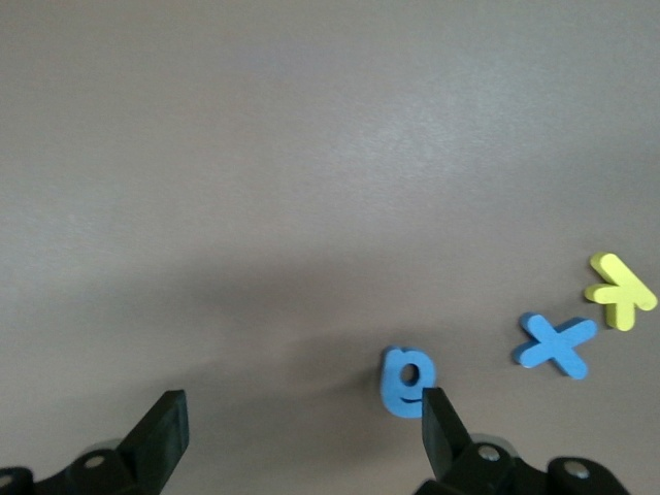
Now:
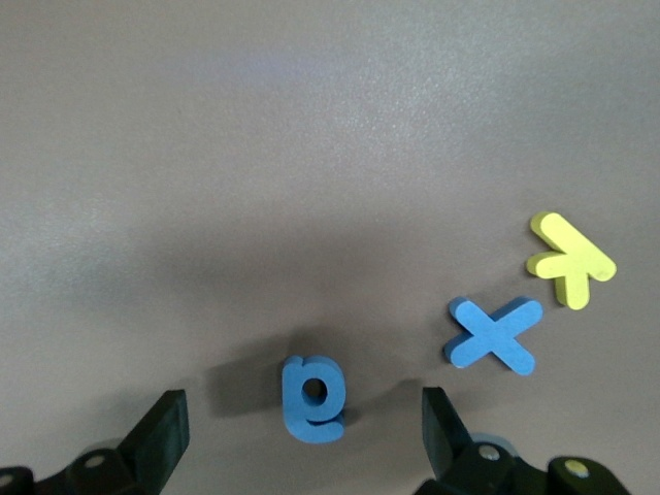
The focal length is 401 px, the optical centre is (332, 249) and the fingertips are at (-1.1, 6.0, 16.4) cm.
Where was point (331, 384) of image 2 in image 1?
[424, 370]
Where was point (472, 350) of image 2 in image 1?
[538, 354]
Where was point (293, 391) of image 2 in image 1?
[393, 372]
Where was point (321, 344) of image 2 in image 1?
[416, 338]
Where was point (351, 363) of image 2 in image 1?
[440, 355]
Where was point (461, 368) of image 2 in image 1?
[528, 368]
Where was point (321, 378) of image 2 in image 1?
[416, 365]
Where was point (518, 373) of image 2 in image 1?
[573, 377]
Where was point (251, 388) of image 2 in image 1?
[356, 367]
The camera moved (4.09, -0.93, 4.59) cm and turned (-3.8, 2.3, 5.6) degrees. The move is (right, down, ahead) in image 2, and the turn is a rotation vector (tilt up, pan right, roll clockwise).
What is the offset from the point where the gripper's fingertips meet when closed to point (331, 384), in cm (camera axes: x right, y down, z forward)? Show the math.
Same point in image 1: (424, 370)
Lens distortion: small
With the camera's turn undone = (424, 370) rotated by (3.8, -2.3, -5.6) degrees = (416, 332)
Shift in x = 416 - 331 = 85 px
Pixels from centre = 416 - 332 = 84 px
Depth = (focal length * move right - pixels from centre * move ahead) / shift = (401 * 4.09 - 84 * 4.59) / 85 = (1640.09 - 385.56) / 85 = 1254.53 / 85 = 14.8 cm
Right of the camera = (x - centre x) * depth / focal length = (331 - 332) * 14.8 / 401 = 0.0 cm
Down from the camera = (y - centre y) * depth / focal length = (384 - 249) * 14.8 / 401 = 5.0 cm
From the fingertips = (right, down, depth) - fingertips = (0.0, 5.0, 14.8) - (-1.1, 6.0, 16.4) = (1.1, -1.0, -1.6) cm
Would the fingertips close on that exact spot? maybe
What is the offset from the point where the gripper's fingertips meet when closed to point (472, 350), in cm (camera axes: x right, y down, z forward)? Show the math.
Same point in image 1: (538, 354)
Lens distortion: small
With the camera's turn undone = (538, 354) rotated by (3.8, -2.3, -5.6) degrees = (523, 305)
Shift in x = 523 - 472 = 51 px
Pixels from centre = 523 - 332 = 191 px
Depth = (focal length * move right - pixels from centre * move ahead) / shift = (401 * 4.09 - 191 * 4.59) / 51 = (1640.09 - 876.69) / 51 = 763.4 / 51 = 15.0 cm
Right of the camera = (x - centre x) * depth / focal length = (472 - 332) * 15.0 / 401 = 5.2 cm
Down from the camera = (y - centre y) * depth / focal length = (350 - 249) * 15.0 / 401 = 3.8 cm
From the fingertips = (right, down, depth) - fingertips = (5.2, 3.8, 15.0) - (-1.1, 6.0, 16.4) = (6.3, -2.2, -1.4) cm
Would the fingertips close on that exact spot? no
